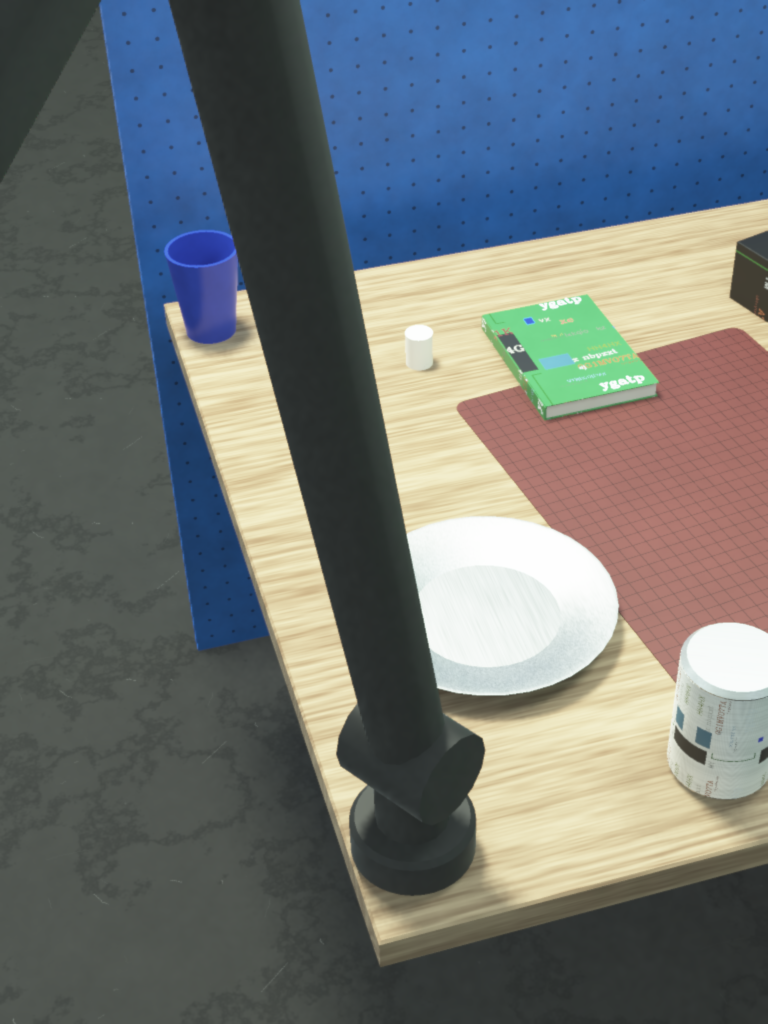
Please compute the straight-line distance between the plate at column 509, row 604 and the spot at column 662, row 438. Tell me briefly.
Answer:
Estimated: 0.27 m.
What's the camera's distance to the cup at column 205, row 283? Tell me briefly.
Answer:
Roughly 1.50 m.
Which is the more distant of the cylinder at column 419, row 347 and the spot at column 364, row 807? Answer in a sentence.
Answer:
The cylinder at column 419, row 347 is the more distant one.
Along the viewing direction, how far away is the plate at column 509, row 604? Tell me briefly.
Answer:
Estimated at 1.23 m.
Can you tell how far the book at column 568, row 356 is from the camera? Answer in a sentence.
Answer:
The camera is 1.48 m from the book at column 568, row 356.
How do the spot at column 763, row 691 and the spot at column 502, row 646 compare, which is closer to the camera? Answer in a sentence.
Answer:
The spot at column 763, row 691 sits closer.
Does the spot at column 470, row 736 appear deeper in the image than the spot at column 557, row 417?
Answer:
No.
What's the distance from my viewpoint to the spot at column 719, row 486? Tell me briefly.
Answer:
Roughly 1.35 m.
